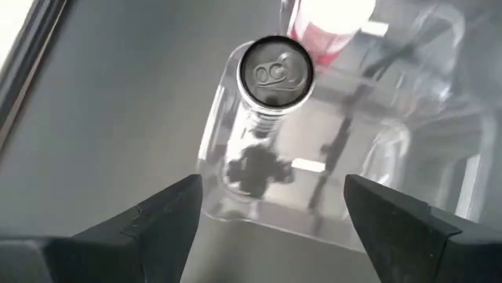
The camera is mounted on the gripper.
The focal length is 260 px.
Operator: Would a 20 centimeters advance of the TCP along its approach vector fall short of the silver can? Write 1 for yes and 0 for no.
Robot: 0
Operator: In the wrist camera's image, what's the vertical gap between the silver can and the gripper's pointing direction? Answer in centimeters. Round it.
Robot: up 5 centimeters
